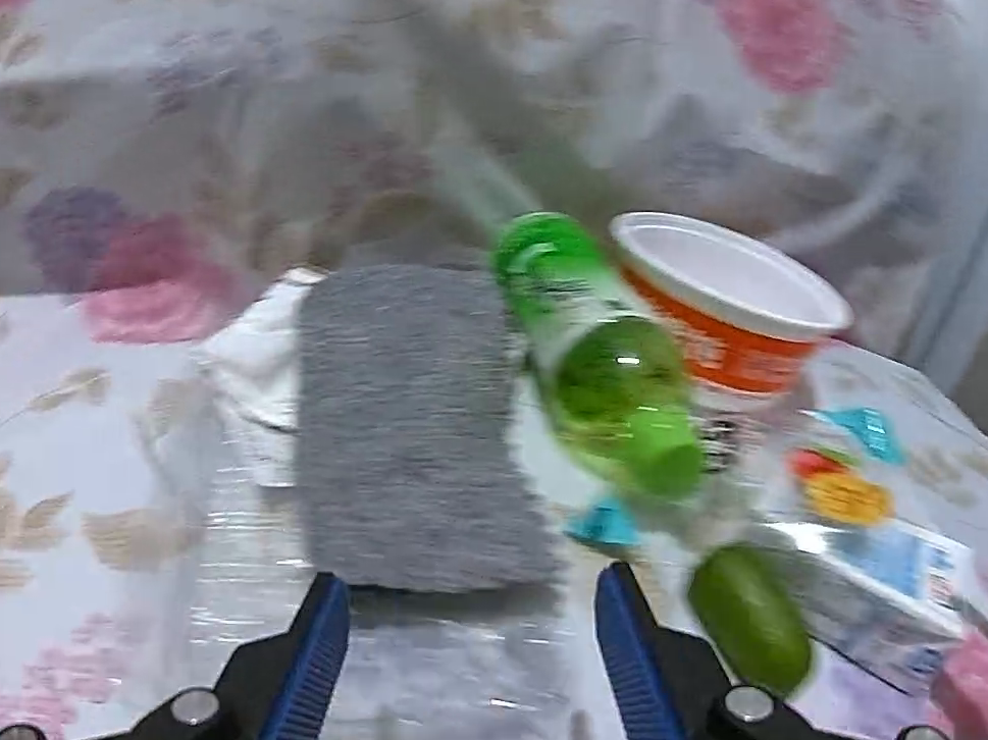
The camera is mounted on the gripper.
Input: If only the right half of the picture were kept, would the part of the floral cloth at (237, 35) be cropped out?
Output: Yes
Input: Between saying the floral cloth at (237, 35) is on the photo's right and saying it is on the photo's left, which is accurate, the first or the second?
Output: The second
